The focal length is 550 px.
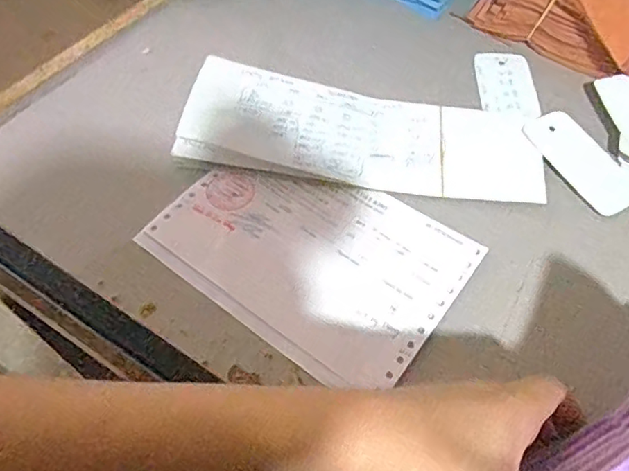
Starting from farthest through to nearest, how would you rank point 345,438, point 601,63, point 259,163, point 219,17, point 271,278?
1. point 219,17
2. point 601,63
3. point 259,163
4. point 271,278
5. point 345,438

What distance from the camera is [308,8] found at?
57.6 cm

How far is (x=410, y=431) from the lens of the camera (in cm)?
21.2

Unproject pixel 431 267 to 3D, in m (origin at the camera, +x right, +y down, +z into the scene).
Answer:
(0.083, 0.023, 0.387)

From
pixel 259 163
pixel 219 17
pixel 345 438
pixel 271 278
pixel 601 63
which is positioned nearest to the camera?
pixel 345 438

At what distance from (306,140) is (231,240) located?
104 millimetres

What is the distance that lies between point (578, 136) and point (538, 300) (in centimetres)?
16.4

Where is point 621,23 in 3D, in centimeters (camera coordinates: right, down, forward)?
(26.4, -18.3, 45.5)

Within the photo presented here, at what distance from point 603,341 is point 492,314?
7.6 cm

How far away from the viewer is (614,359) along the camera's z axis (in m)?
0.348

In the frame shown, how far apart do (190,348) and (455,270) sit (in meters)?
0.188

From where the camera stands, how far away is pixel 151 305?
0.377m

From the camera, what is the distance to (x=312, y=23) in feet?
1.875

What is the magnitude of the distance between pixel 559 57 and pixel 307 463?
0.454 meters

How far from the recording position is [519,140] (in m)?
0.450

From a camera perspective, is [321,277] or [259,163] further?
[259,163]

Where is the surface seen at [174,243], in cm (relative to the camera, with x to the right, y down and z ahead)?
(-9.9, 0.6, 40.2)

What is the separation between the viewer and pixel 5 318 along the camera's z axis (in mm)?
560

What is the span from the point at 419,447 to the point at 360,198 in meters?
0.242

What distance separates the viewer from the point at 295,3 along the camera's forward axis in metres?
0.579

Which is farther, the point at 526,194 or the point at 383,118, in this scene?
the point at 383,118

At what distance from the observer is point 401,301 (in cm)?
37.4

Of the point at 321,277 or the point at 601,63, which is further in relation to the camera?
the point at 601,63
